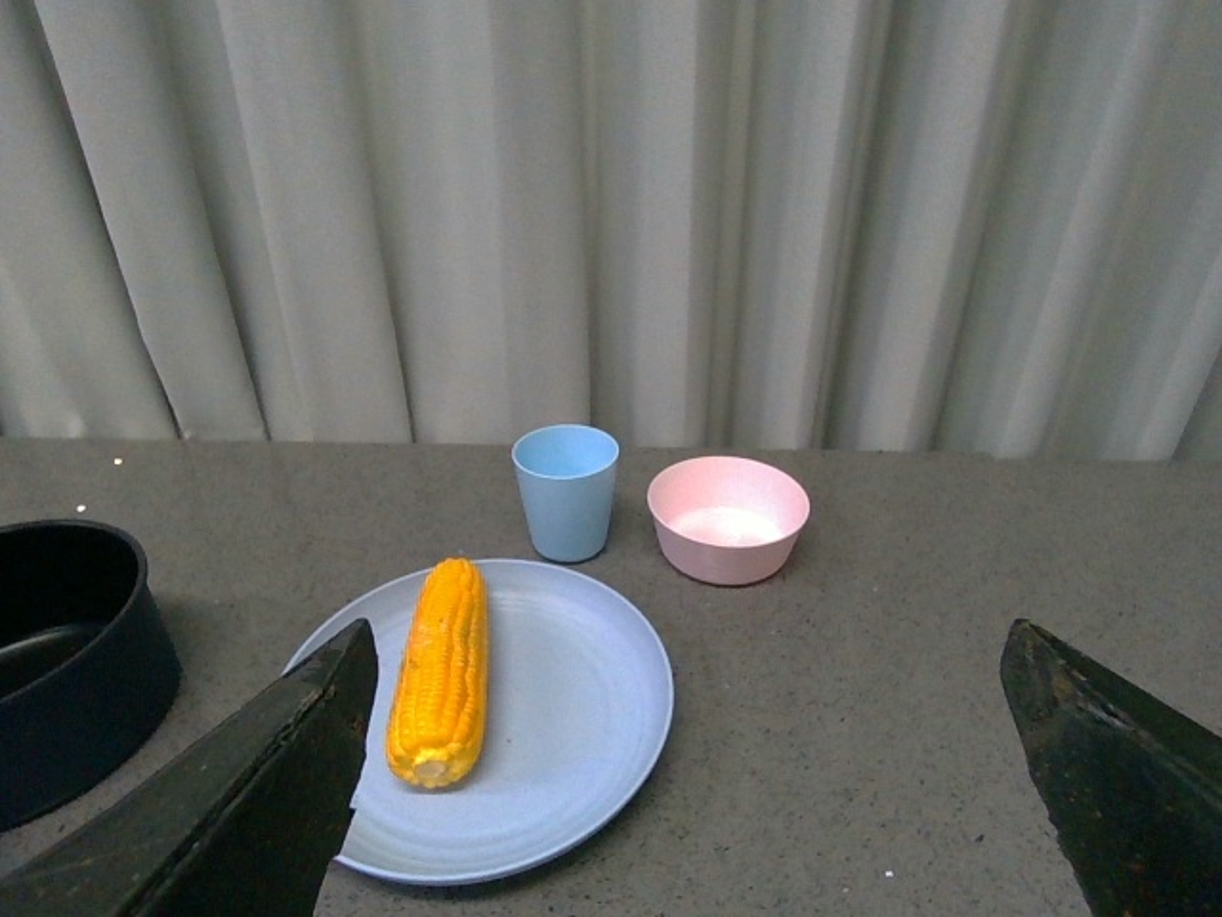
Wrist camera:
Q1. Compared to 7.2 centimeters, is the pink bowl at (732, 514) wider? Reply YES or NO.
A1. YES

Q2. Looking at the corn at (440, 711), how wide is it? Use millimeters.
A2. roughly 46 millimeters

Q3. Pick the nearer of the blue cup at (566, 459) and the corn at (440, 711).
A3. The corn is in front.

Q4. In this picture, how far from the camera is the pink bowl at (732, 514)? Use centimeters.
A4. The pink bowl at (732, 514) sits about 61.4 centimeters away.

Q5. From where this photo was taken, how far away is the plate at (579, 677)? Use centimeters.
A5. 46.2 centimeters or so.

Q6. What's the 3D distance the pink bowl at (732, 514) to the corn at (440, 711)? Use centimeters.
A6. Close to 30.7 centimeters.

